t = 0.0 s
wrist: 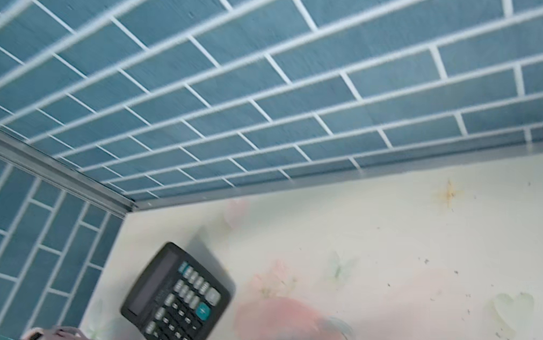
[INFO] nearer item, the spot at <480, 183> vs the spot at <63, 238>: The spot at <480, 183>.
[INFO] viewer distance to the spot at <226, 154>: 58.4 cm.
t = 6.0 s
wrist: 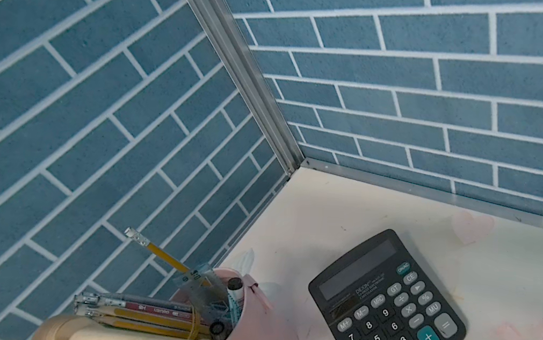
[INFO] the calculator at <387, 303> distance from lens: 35.6 cm.
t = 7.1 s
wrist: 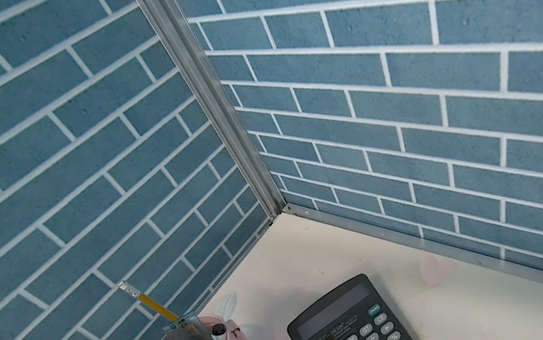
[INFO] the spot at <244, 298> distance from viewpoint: 55.9 cm.
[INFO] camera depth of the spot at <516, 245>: 39.4 cm.
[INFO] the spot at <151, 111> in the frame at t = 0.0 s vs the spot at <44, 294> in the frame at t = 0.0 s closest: The spot at <151, 111> in the frame at t = 0.0 s.
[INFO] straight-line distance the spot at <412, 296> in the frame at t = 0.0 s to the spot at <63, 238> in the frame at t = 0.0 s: 68.8 cm.
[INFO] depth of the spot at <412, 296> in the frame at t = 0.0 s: 33.4 cm.
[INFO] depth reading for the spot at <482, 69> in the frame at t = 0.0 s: 31.6 cm.
